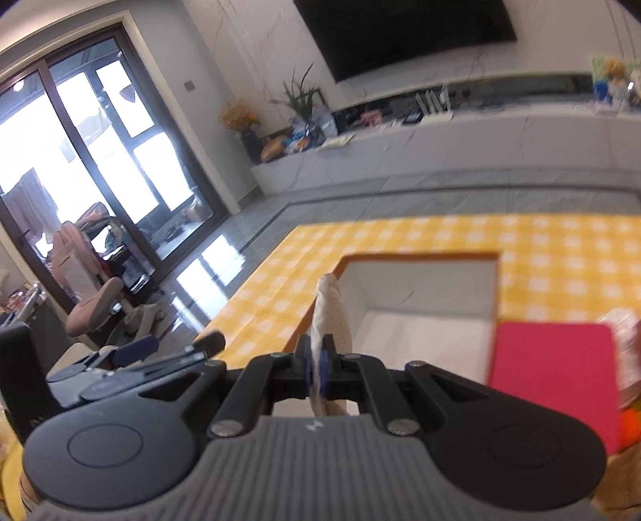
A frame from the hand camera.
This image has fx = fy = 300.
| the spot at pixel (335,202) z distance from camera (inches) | 77 |
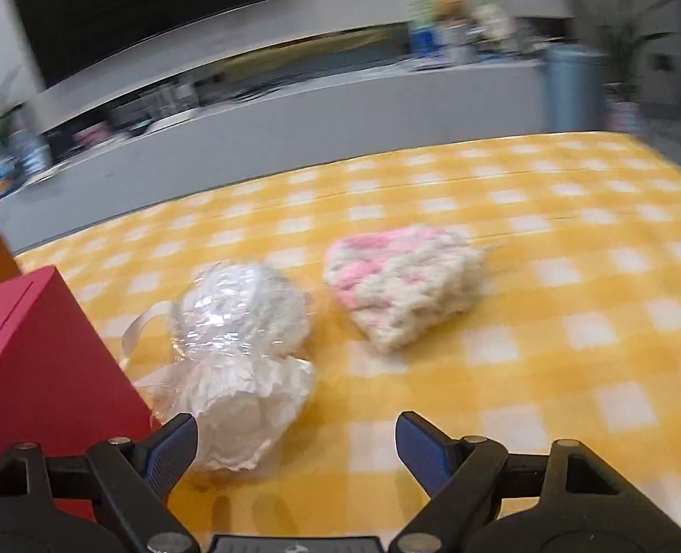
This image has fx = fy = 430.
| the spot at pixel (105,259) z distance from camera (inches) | 16 |
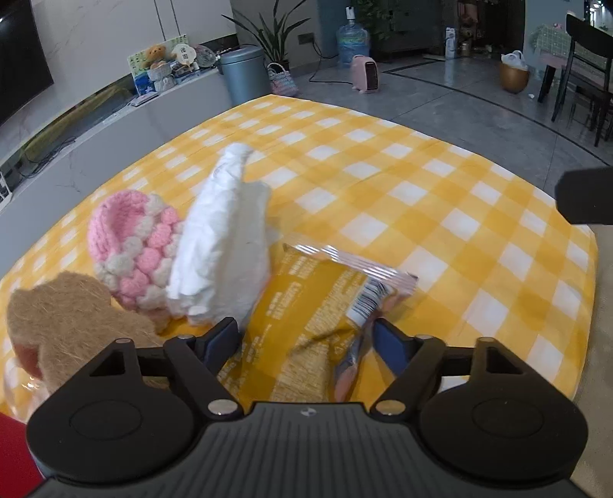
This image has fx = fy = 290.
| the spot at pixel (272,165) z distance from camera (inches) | 12 |
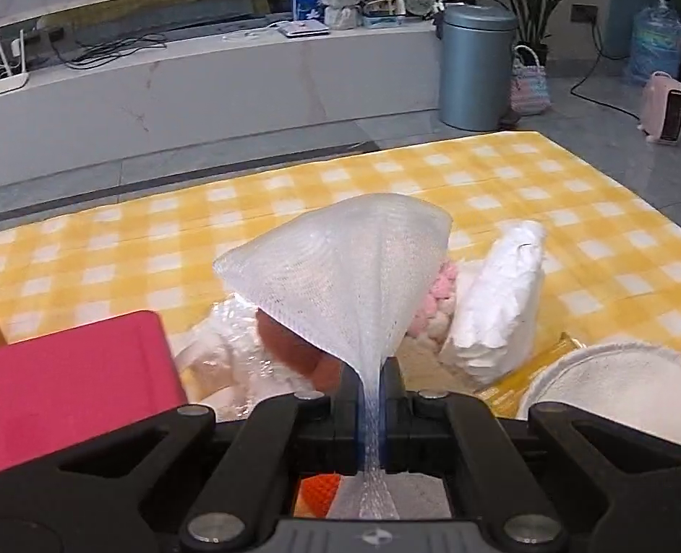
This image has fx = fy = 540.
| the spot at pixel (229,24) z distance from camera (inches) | 70 |
